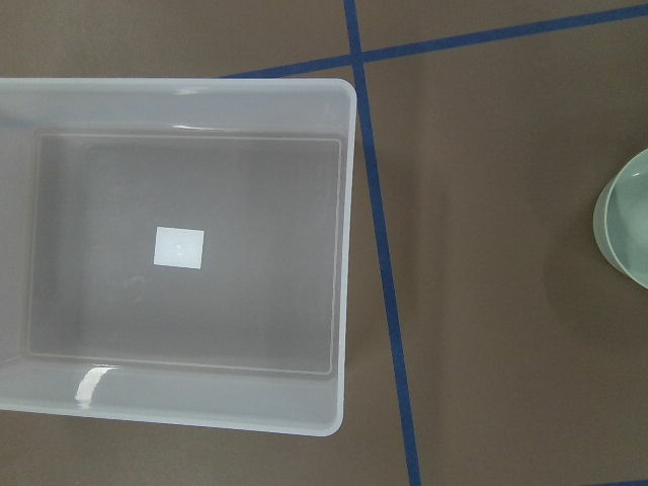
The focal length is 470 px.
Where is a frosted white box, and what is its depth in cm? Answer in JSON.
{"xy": [113, 333], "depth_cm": 43.4}
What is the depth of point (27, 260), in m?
0.445
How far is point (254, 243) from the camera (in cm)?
42.5
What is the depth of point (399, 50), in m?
0.417
